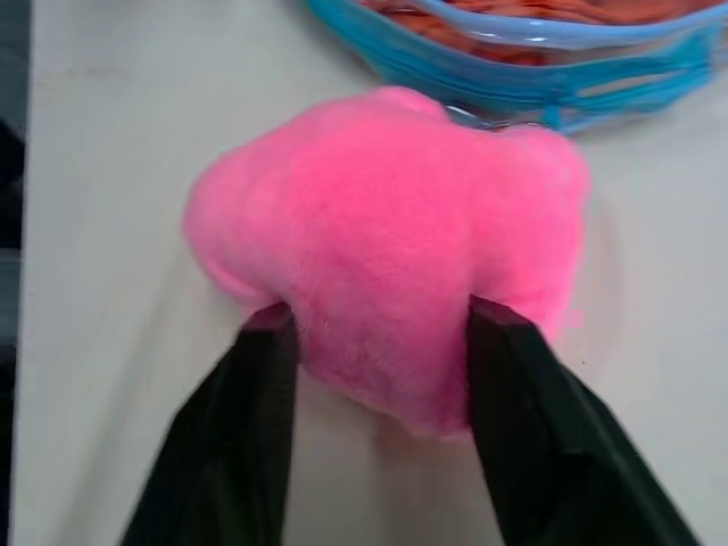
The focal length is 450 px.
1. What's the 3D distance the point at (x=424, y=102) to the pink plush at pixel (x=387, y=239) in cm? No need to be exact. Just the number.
5
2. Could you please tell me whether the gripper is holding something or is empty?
Holding something
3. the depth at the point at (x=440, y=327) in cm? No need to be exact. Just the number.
8
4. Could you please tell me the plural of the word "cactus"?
Cacti or cactuses
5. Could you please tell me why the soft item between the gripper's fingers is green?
It's actually pink, not green.
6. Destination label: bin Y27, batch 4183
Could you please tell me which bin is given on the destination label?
The destination label gives bin Y27.
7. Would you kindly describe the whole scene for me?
Two dark gripper fingers are pinching a soft, fuzzy pink item above a pale surface. Behind it, near the top of the photo, is a blue-edged, partly see-through item with something orange-red inside. The left edge of the photo is dark.
